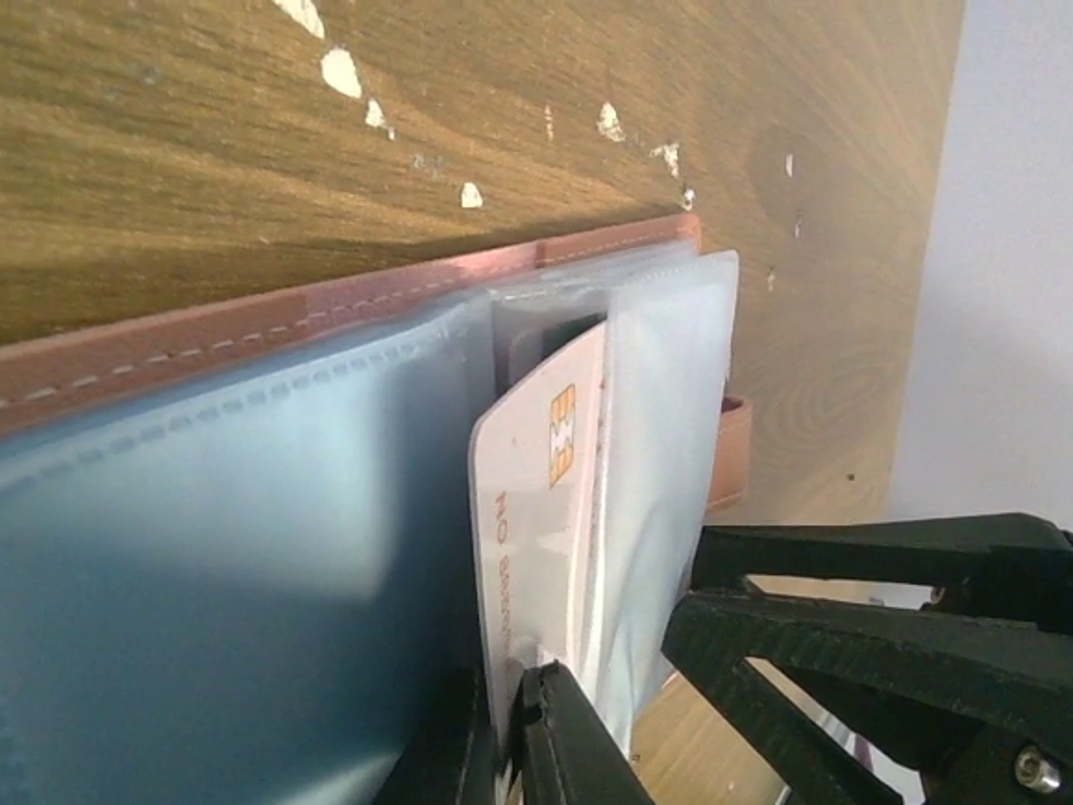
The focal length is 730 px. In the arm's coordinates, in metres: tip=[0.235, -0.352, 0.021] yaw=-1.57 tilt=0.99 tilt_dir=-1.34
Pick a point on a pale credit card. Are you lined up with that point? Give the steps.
Pale credit card: pixel (533, 445)
Going straight down, the gripper lands at: (437, 683)
Gap right in the picture ≈ -0.001 m
Gap up in the picture ≈ 0.037 m
Picture right, in the arm's axes = (cos(yaw), sin(yaw)) = (cos(-1.57), sin(-1.57)) = (0.001, -1.000)
Picture up, in the arm's axes = (-sin(yaw), cos(yaw)) = (1.000, 0.001)
Move = gap right × picture right + gap up × picture up = -0.001 × (0.001, -1.000) + 0.037 × (1.000, 0.001) = (0.037, 0.001) m
New position = tip + move = (0.235, -0.352) + (0.037, 0.001) = (0.272, -0.351) m
Length of the move = √(0.037² + 0.001²) = 0.037 m
Lined up (within 0.02 m)? 0.037 ≥ 0.02, so no
